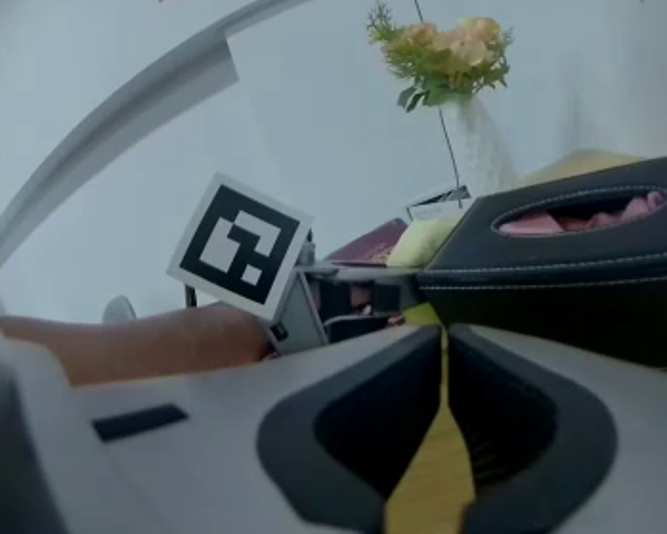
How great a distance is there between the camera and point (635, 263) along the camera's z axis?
8.6cm

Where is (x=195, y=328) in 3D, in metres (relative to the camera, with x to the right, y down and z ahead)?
(-0.090, 0.042, 0.201)

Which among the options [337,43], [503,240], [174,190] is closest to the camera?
[503,240]

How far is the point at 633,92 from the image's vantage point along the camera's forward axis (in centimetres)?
20.1

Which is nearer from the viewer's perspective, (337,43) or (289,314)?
(289,314)

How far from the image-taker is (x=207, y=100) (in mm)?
987

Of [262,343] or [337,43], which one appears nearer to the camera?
[262,343]

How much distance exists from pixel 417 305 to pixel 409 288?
0.058 ft

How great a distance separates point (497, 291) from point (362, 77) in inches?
34.07

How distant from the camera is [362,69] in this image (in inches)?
30.24

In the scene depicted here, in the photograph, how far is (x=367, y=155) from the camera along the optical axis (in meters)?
0.891

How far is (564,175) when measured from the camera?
35.6 centimetres

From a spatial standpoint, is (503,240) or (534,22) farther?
(534,22)

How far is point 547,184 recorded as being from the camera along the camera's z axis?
7.27 inches

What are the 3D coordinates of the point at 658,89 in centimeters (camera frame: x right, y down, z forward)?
(39.4, -20.2, 15.7)

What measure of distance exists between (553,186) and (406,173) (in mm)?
762

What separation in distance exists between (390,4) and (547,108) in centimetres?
61.3

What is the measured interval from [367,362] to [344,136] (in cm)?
90.3

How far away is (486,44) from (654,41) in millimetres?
228

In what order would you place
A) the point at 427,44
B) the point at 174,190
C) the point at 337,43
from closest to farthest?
the point at 427,44
the point at 337,43
the point at 174,190

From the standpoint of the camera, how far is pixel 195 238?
16.9 cm

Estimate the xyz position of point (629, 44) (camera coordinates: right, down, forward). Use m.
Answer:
(0.370, -0.276, 0.163)

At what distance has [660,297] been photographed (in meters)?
0.081
